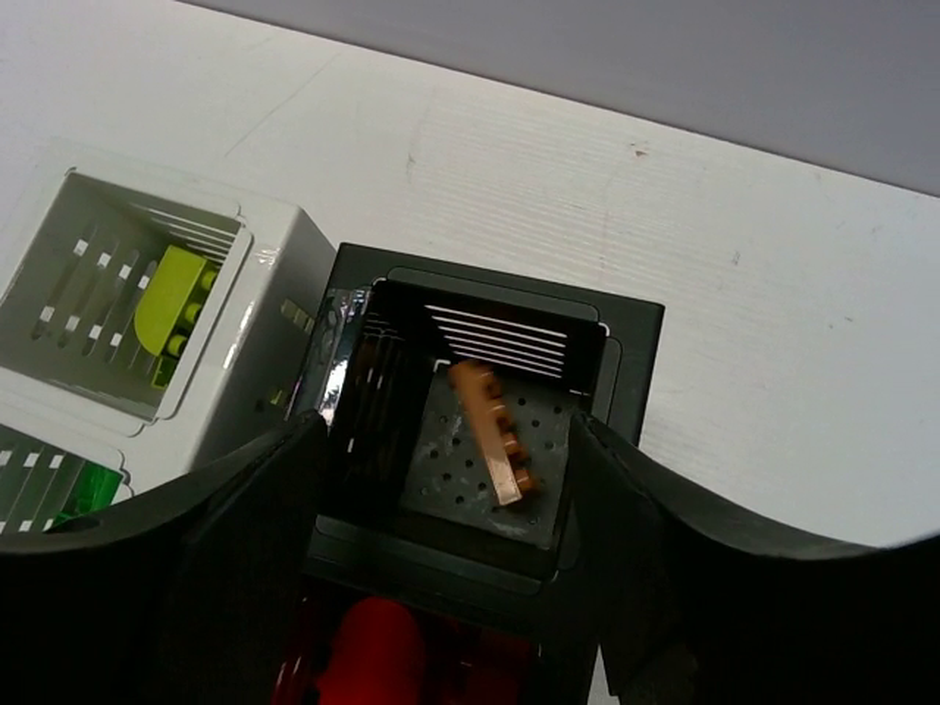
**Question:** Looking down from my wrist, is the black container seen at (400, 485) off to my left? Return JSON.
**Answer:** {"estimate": true}

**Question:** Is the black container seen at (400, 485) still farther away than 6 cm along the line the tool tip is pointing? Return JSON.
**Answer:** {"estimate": false}

